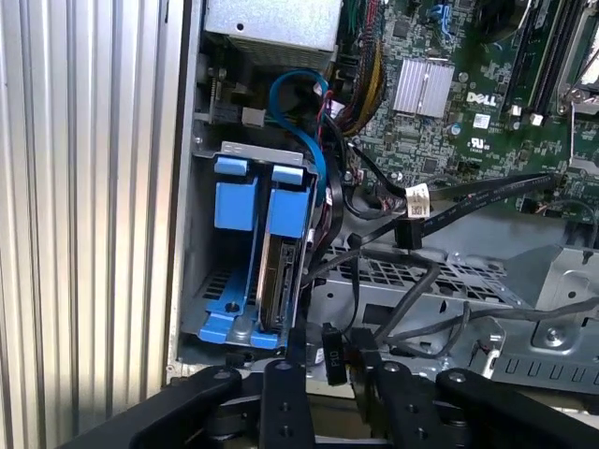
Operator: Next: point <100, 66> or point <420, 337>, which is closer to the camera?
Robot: Point <420, 337>
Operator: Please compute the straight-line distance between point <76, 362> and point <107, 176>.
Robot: 221 millimeters
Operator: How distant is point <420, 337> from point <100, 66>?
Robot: 359 millimeters
